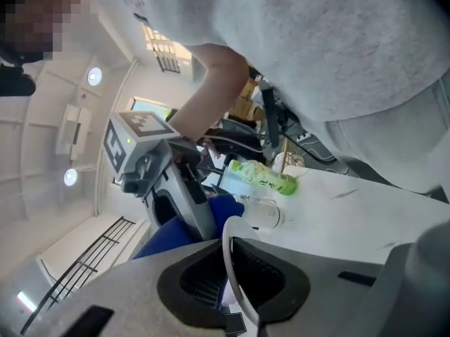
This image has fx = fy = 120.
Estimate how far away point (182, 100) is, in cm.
379.0
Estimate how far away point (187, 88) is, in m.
3.713
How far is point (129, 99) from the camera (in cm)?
332.1
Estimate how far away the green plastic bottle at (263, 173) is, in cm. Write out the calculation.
Actual size ≈ 5.1 cm
Opposite edges: (259, 185), (266, 167)
Size in pixels = sqrt((266 - 259)^2 + (185 - 167)^2) = 19 px
Distance from the camera = focal length * actual size / size in pixels = 120 * 5.1 / 19 = 32.2 cm
